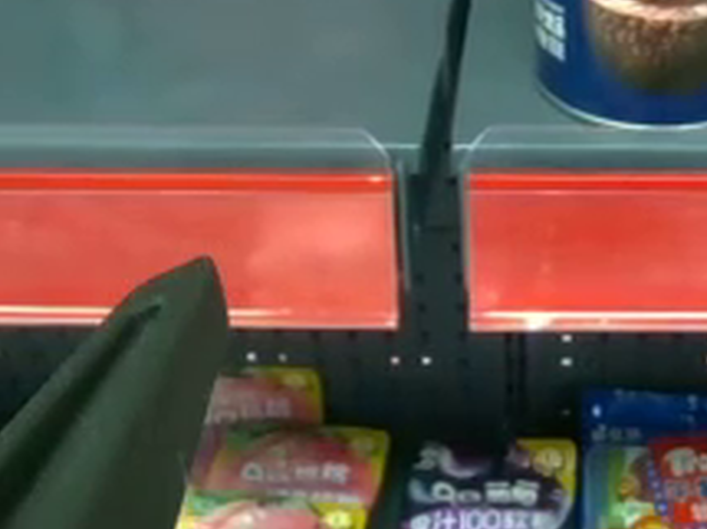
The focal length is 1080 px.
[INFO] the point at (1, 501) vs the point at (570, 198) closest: the point at (1, 501)
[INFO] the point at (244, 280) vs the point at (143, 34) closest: the point at (244, 280)
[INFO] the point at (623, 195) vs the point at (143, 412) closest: the point at (143, 412)
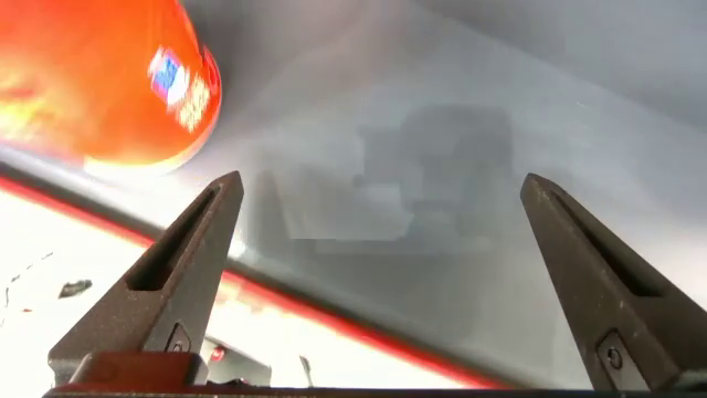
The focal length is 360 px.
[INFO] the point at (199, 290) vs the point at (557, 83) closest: the point at (199, 290)
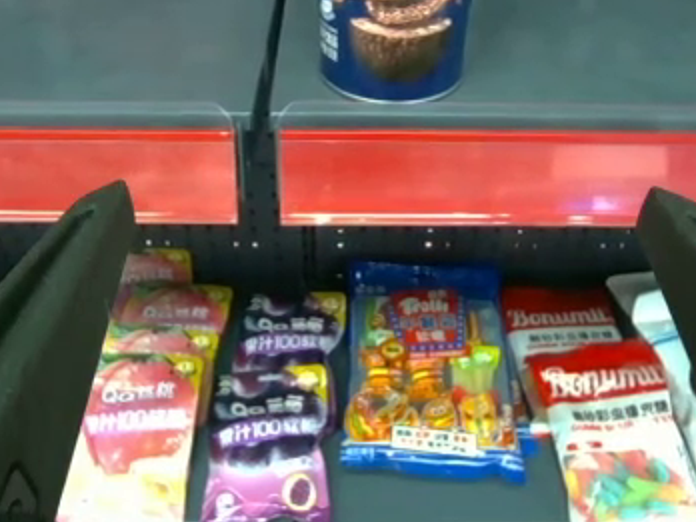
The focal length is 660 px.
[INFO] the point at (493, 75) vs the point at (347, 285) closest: the point at (493, 75)
